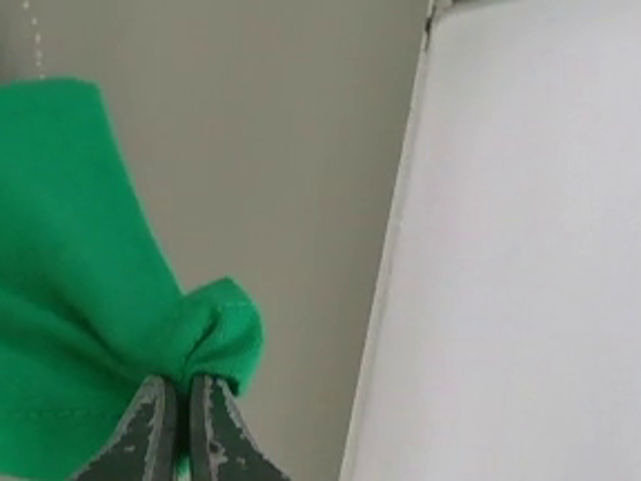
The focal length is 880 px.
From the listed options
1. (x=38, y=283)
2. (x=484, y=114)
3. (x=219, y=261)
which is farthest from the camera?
(x=484, y=114)

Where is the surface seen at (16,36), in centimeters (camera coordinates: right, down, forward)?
(-11.3, -7.6, 31.4)

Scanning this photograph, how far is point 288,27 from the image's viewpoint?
411 millimetres

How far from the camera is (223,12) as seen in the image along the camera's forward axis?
0.384 meters

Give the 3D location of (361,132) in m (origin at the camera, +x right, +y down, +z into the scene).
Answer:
(0.019, -0.054, 0.447)

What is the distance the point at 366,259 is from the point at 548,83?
0.467ft

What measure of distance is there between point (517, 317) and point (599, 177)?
0.080 meters

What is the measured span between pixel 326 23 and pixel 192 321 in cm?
30.9

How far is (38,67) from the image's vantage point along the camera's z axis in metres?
0.321

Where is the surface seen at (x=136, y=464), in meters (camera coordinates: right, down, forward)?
(-0.021, 0.026, 0.097)

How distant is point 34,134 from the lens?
23.9 centimetres

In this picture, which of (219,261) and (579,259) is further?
(579,259)

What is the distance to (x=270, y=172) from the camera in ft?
1.324

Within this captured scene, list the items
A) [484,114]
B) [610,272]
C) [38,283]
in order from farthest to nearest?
[484,114], [610,272], [38,283]

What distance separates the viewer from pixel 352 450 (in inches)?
18.07

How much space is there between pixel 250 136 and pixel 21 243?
0.180 metres

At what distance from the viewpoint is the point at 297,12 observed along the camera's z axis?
16.34 inches

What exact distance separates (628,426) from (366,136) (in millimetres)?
183

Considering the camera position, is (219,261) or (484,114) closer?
(219,261)

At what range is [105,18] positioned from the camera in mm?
341

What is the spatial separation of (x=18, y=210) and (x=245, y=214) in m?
0.173

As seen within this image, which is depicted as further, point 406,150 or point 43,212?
point 406,150

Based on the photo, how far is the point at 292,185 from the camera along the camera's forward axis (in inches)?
16.30
